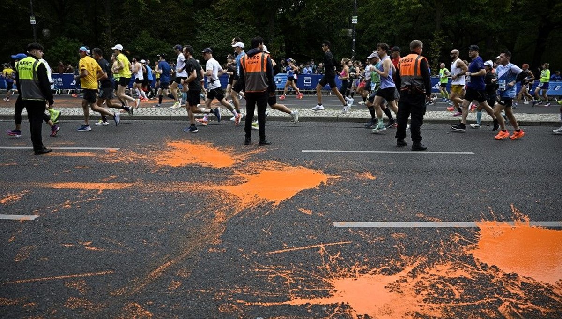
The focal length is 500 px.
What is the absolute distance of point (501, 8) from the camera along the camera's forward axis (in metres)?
36.6

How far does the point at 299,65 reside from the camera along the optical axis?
32719 millimetres

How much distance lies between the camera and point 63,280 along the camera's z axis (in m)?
3.76

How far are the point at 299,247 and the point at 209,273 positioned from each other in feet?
2.95

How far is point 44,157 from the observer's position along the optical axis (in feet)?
27.5

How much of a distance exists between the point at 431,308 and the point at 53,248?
3.16 metres

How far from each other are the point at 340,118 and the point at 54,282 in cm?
1058

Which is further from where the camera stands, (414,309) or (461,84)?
(461,84)

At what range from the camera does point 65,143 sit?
9852mm

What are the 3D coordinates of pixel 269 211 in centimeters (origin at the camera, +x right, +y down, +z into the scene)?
(-12, 56, 540)

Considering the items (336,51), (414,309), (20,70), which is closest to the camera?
(414,309)

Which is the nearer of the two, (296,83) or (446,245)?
(446,245)

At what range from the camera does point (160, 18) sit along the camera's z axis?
39.1 metres

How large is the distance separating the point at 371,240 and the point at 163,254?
6.06ft

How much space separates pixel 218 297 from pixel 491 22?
38.3m

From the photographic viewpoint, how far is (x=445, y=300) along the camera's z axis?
3496mm

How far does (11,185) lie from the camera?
6574 mm

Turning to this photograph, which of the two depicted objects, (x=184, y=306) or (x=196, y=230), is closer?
(x=184, y=306)

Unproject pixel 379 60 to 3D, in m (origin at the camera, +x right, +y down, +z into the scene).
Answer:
(2.49, -2.51, 12.76)

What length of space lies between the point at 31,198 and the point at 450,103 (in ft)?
59.8

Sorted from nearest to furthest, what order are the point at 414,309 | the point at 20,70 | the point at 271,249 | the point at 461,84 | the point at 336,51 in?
1. the point at 414,309
2. the point at 271,249
3. the point at 20,70
4. the point at 461,84
5. the point at 336,51

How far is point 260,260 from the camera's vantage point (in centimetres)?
412

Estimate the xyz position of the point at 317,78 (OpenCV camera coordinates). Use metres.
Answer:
(1.95, -4.34, 27.00)
